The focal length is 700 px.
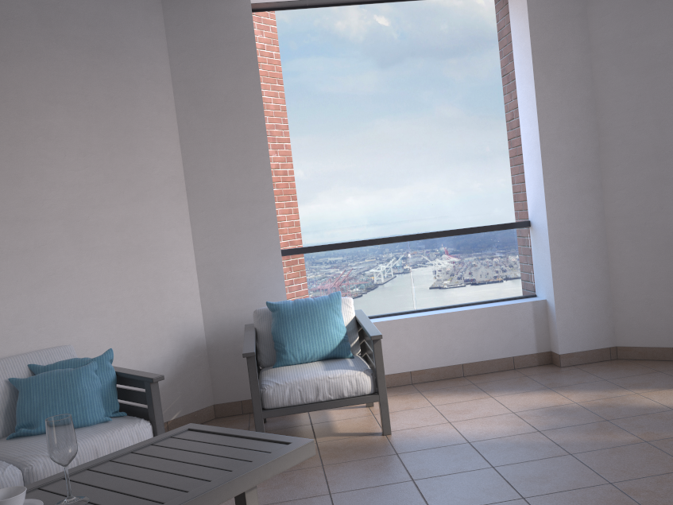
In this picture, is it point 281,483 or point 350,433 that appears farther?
point 350,433

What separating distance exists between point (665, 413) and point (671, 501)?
1194 mm

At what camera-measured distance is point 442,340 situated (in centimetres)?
522

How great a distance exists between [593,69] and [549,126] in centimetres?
53

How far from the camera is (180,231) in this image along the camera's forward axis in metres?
4.78

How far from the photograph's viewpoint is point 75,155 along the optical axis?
4220 mm

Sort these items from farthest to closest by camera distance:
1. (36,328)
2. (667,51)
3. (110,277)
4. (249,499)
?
(667,51) → (110,277) → (36,328) → (249,499)

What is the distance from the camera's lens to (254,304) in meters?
4.91

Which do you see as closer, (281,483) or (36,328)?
(281,483)

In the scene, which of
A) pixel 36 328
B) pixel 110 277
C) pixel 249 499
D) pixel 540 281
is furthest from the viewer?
pixel 540 281

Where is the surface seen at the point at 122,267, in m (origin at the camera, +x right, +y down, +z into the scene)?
(-1.32, 0.10, 4.42)

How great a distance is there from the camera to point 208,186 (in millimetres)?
4855

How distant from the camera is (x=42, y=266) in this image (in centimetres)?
402

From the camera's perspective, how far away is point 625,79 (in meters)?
4.98

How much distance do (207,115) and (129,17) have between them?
0.77 meters

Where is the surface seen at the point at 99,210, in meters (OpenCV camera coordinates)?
(-1.43, -0.25, 4.32)

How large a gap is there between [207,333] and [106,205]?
3.68 feet

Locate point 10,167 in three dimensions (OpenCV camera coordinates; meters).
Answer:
(-1.77, -0.46, 3.92)

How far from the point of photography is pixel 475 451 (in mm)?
3620

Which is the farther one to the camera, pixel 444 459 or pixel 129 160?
pixel 129 160

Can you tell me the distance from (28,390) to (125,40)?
2284 millimetres

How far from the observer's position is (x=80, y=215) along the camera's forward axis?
13.8ft

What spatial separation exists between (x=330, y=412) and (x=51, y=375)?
6.12ft
